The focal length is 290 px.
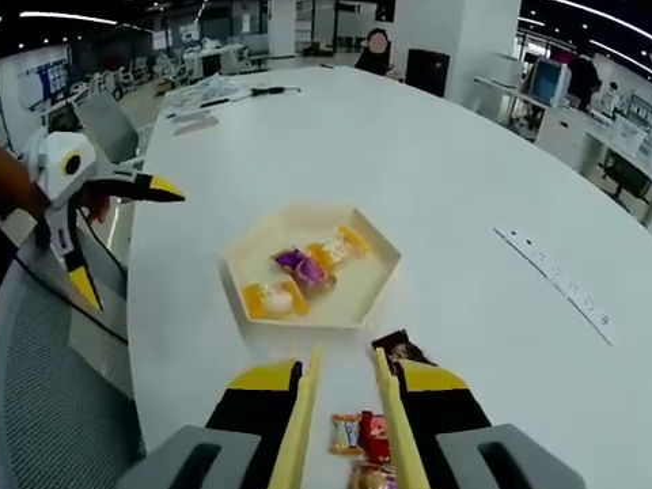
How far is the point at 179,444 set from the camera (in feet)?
0.17

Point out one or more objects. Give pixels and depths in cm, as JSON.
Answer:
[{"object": "container", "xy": [376, 268], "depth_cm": 36.6}]

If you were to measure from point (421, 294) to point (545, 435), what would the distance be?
24.1cm

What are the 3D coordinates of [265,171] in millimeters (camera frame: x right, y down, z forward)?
(-124, -146, 560)

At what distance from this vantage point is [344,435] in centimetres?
21.7

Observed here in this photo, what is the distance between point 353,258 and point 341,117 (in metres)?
0.60

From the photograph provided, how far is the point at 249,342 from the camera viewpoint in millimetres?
296

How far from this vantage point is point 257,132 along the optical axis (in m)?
0.73

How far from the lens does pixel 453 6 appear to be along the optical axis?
1.84m

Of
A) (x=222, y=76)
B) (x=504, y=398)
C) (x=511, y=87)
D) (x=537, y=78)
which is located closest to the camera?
(x=504, y=398)

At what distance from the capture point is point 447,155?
2.106ft

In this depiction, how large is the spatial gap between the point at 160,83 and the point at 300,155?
5912 mm

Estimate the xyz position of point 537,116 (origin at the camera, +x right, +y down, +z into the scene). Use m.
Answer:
(2.727, -1.692, 2.724)

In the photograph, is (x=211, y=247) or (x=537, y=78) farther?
(x=537, y=78)

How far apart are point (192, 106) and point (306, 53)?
5.91 metres

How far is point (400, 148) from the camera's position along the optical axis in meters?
0.66

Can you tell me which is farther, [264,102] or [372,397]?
[264,102]

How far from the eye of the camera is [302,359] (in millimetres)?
283
